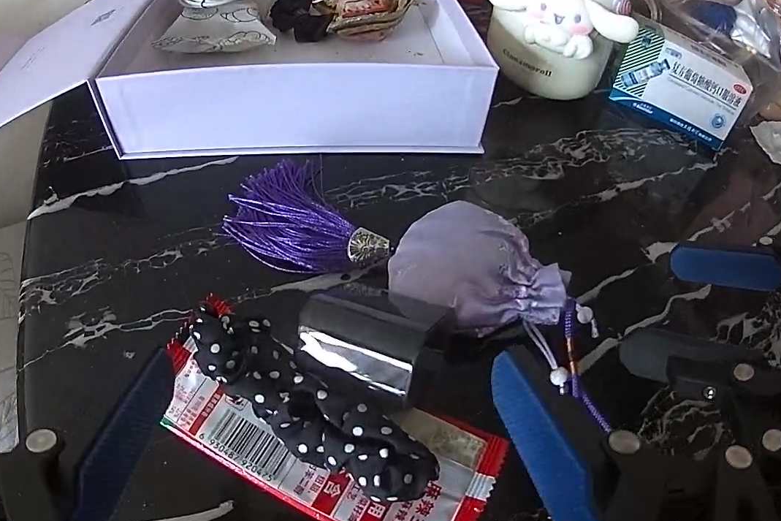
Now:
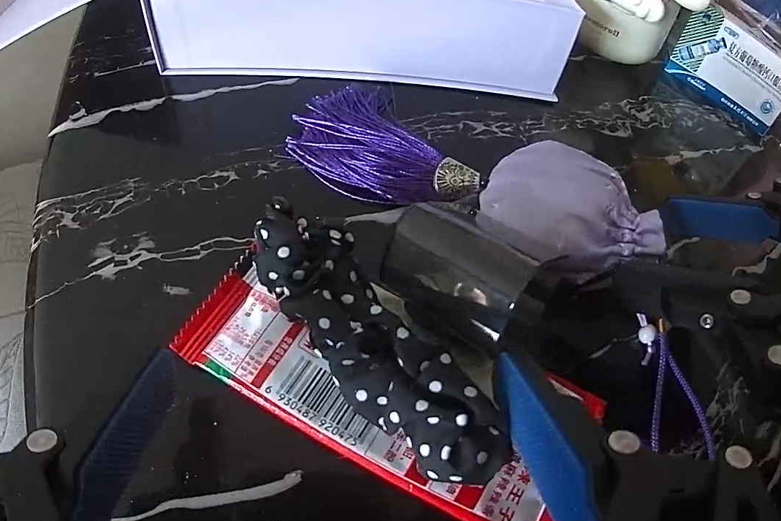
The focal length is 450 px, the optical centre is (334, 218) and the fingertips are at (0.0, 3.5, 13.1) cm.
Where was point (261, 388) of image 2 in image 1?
[196, 435]
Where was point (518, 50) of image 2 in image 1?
[437, 111]
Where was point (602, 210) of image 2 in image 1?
[494, 271]
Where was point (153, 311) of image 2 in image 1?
[117, 372]
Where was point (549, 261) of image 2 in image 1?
[437, 325]
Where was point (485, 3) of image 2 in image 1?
[401, 74]
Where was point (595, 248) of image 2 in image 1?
[488, 308]
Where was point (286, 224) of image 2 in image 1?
[213, 324]
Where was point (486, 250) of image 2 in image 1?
[378, 324]
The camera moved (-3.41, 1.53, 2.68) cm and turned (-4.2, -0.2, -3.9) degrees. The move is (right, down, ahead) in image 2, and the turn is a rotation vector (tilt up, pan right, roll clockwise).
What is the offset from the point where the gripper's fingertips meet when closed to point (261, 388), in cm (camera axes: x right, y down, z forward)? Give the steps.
Match in image 1: (196, 435)
Lens distortion: too large to triangulate
Depth ≈ 12.7 cm
Right of the camera ≈ -2.2 cm
Down from the camera ≈ 5.1 cm
From the fingertips = (right, down, depth) − fingertips = (-2.2, 5.1, 12.7) − (0.0, 3.5, 13.1) = (-2.2, 1.6, -0.4) cm
Would the fingertips close on that exact spot? maybe
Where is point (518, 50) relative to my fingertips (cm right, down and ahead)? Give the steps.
Match in image 1: (437, 111)
Lens distortion: too large to triangulate
Depth ≈ 20.9 cm
Right of the camera ≈ 9.6 cm
Down from the camera ≈ -8.8 cm
From the fingertips = (right, down, depth) − fingertips = (9.6, -8.8, 20.9) − (0.0, 3.5, 13.1) = (9.6, -12.3, 7.8) cm
Would the fingertips close on that exact spot? no
